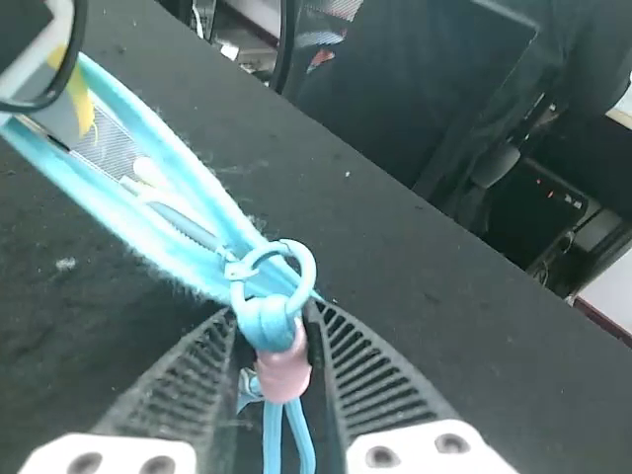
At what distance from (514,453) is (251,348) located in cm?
25.0

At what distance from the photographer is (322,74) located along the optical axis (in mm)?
719

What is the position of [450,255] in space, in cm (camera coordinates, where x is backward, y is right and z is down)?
(-41.5, 13.1, 2.1)

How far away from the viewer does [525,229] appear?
1480mm

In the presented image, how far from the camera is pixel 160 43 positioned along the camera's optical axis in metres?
0.530

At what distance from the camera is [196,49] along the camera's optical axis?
54.6 centimetres

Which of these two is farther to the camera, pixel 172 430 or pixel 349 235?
pixel 349 235

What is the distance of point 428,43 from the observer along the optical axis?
61.9 centimetres

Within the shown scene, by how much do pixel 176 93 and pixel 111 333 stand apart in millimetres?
288

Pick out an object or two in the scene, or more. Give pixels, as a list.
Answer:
- blue zip pull cord [268,314]

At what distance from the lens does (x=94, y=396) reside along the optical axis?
23.5 cm

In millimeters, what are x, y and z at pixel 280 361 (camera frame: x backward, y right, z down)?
(-122, -8, 35)

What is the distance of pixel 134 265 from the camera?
0.988ft

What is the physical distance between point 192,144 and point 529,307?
1.109ft

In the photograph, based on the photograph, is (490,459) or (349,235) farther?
(349,235)

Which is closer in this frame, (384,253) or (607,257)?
(384,253)

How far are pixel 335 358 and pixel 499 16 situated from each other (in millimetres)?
591

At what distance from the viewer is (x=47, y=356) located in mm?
242
